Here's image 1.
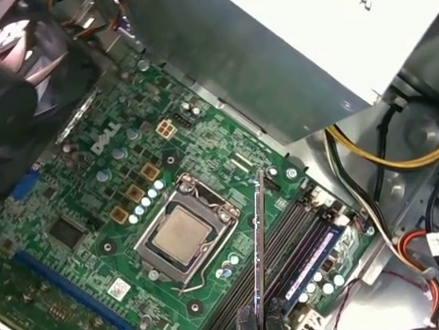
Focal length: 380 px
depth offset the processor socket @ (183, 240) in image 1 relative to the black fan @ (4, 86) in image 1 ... 4.0 inches
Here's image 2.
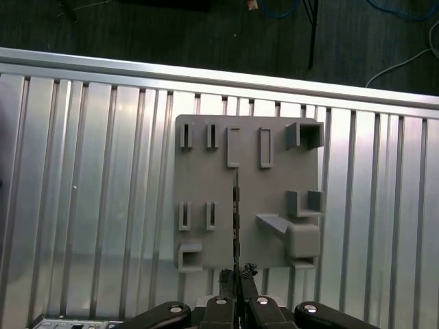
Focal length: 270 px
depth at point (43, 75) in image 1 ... 7.3 inches
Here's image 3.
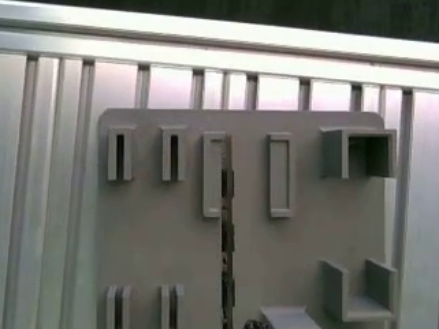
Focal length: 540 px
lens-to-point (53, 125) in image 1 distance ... 8.6 inches
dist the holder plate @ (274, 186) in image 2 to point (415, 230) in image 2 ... 9.2 inches
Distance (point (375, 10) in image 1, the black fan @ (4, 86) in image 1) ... 5.9 inches
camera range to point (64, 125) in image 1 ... 10.6 inches
